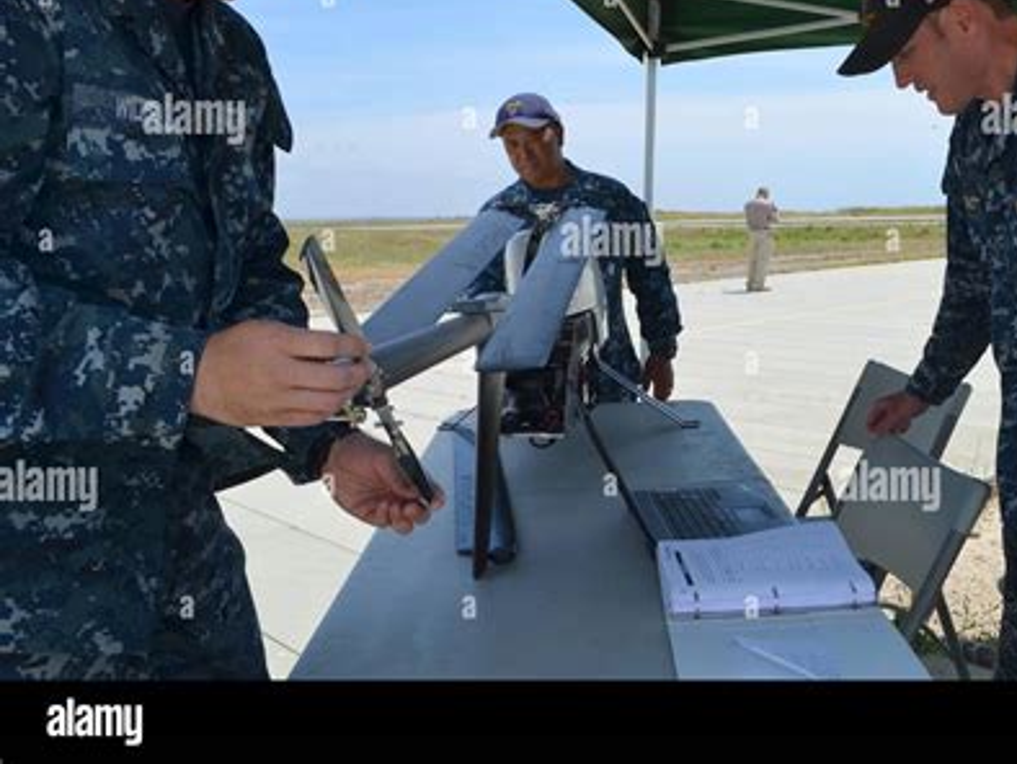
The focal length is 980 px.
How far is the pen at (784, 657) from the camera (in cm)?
102.4
